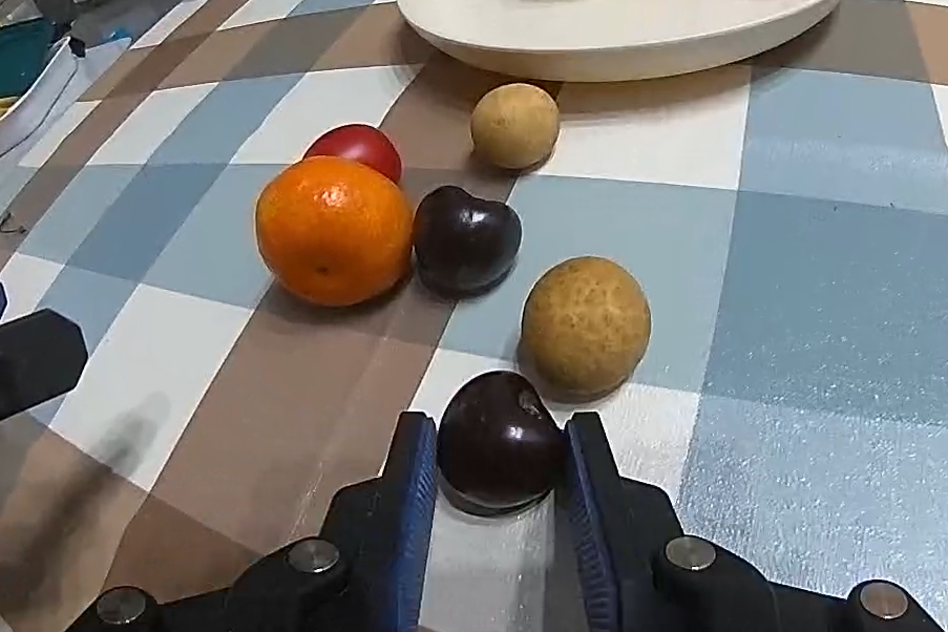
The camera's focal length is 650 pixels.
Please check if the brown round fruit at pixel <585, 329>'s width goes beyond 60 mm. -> no
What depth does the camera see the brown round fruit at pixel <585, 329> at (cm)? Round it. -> approx. 12 cm
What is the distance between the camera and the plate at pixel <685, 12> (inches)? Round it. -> approx. 9 in
